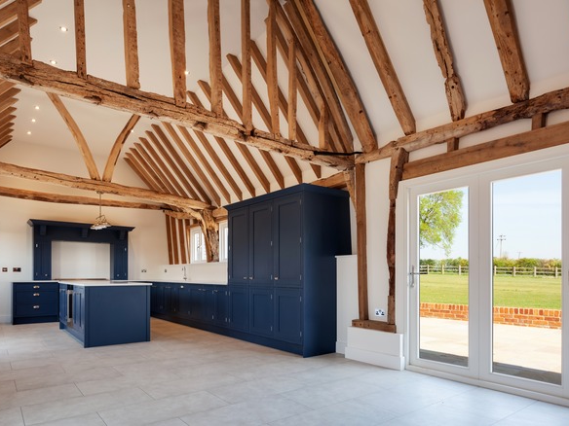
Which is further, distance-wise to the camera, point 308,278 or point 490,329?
point 308,278

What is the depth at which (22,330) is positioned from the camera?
8103 mm

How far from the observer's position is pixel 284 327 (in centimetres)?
598

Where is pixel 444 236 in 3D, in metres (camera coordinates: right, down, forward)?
(1.89, 0.28, 5.02)

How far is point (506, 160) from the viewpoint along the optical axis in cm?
429

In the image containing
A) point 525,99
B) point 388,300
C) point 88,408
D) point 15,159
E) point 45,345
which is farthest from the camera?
point 15,159

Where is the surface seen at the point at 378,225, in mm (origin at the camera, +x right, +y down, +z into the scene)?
(1257, 165, 5641)

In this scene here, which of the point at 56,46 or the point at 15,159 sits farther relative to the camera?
the point at 15,159

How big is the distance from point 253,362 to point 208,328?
2832 mm

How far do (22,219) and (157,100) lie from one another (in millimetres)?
7815

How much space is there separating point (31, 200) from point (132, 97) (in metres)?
7.77

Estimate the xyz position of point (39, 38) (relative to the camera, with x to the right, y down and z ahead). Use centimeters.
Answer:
(-341, -244, 549)

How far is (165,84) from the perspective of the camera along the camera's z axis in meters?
7.33

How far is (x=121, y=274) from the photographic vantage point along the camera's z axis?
36.7 feet

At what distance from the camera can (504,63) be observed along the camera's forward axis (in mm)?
4088

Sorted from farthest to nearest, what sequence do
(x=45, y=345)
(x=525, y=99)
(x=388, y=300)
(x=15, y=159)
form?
(x=15, y=159) → (x=45, y=345) → (x=388, y=300) → (x=525, y=99)

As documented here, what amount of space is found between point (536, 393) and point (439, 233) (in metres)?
1.85

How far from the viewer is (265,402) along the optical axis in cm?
373

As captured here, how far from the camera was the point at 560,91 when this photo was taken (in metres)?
3.93

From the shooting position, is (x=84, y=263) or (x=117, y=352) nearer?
(x=117, y=352)

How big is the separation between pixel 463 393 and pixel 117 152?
23.1 feet

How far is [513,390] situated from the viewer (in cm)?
414

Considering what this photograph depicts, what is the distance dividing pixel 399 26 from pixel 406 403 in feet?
12.6
